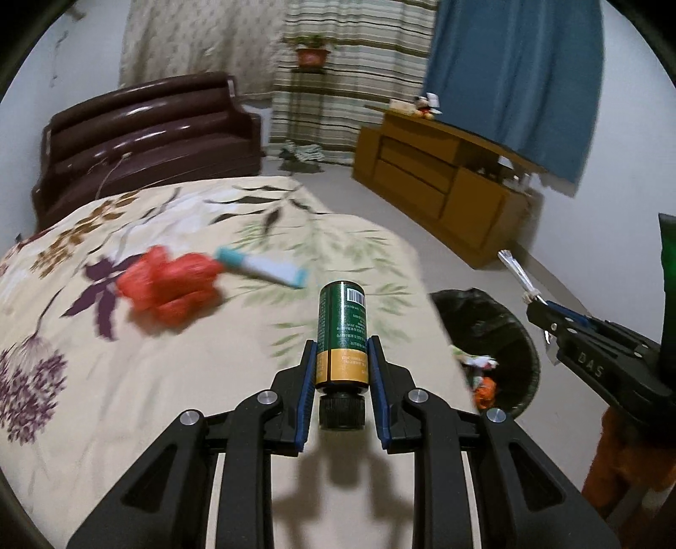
Between the spot at pixel (225, 358) and the spot at pixel (357, 210), the one closer to the camera is the spot at pixel (225, 358).
From the spot at pixel (300, 162) to the spot at pixel (225, 358) it is 2.43m.
The estimated depth of the spot at pixel (357, 207) from the camera is 1.70m.
The distance from the camera to the spot at pixel (188, 340) is 0.17m.
Of the two, the spot at pixel (300, 162) and the spot at pixel (459, 281), the one nearest the camera is the spot at pixel (459, 281).
The segment joining the spot at pixel (357, 207) and the spot at pixel (515, 122) has a length of 1.30m.
